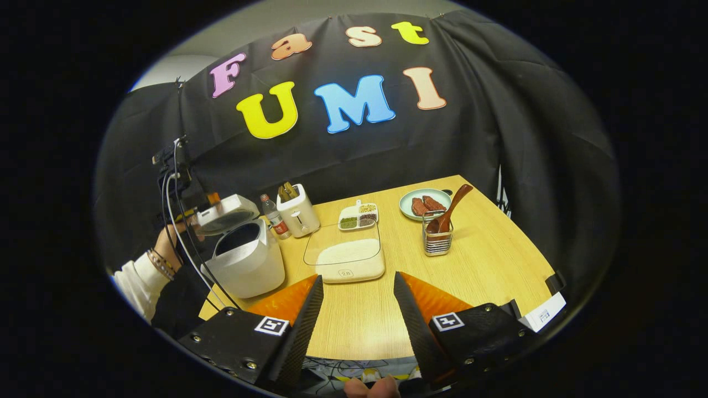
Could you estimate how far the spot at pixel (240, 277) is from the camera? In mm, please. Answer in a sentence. In camera coordinates, the spot at pixel (240, 277) has a depth of 358mm.
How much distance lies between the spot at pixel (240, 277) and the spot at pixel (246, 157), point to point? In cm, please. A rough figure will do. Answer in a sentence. The 3D distance between the spot at pixel (240, 277) and the spot at pixel (246, 157) comes to 72cm.
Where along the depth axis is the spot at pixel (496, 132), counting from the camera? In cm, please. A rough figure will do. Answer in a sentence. The distance from the camera to the spot at pixel (496, 132) is 63cm.
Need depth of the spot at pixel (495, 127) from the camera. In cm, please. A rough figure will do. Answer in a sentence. The z-distance from the camera to the spot at pixel (495, 127) is 61cm.
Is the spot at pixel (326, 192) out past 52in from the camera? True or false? false
